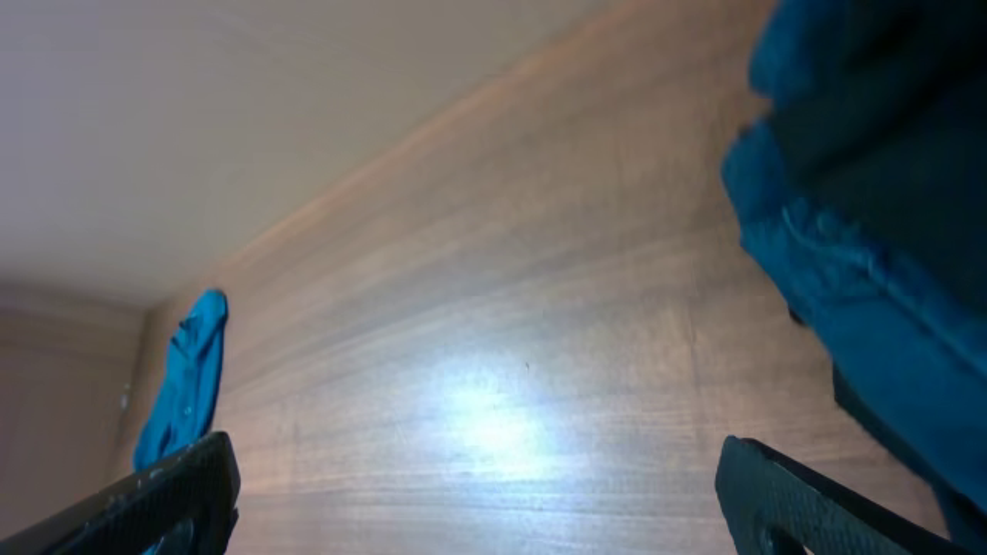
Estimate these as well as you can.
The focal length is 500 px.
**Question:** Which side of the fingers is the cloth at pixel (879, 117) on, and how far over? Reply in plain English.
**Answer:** To be in line with the cloth at pixel (879, 117), the fingertips should slide 5.2 in to the right.

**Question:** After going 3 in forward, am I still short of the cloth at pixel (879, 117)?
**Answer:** Yes

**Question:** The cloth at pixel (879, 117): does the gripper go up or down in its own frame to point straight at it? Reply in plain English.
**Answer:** In the gripper's own frame, the vertical direction toward the cloth at pixel (879, 117) is up.

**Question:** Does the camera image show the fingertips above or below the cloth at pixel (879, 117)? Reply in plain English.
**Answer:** The fingertips appear below the cloth at pixel (879, 117) in the camera image.

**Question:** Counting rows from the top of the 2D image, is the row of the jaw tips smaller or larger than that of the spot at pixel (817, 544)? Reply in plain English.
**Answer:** The row number is smaller for the jaw tips.

